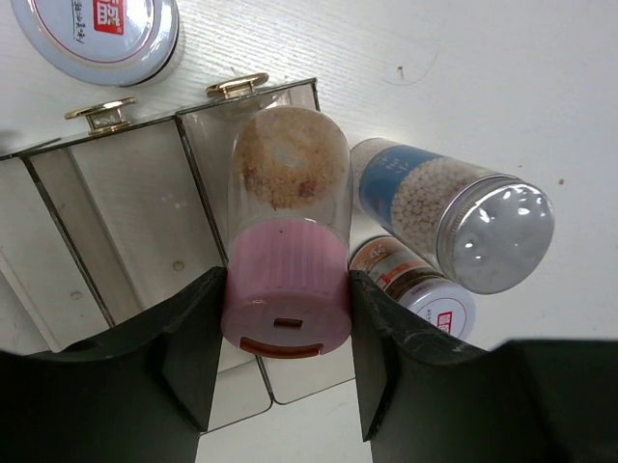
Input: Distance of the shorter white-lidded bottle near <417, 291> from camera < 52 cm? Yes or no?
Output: Yes
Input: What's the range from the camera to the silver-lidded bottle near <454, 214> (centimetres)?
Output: 17.4 cm
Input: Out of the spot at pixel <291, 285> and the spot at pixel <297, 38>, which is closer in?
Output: The spot at pixel <291, 285>
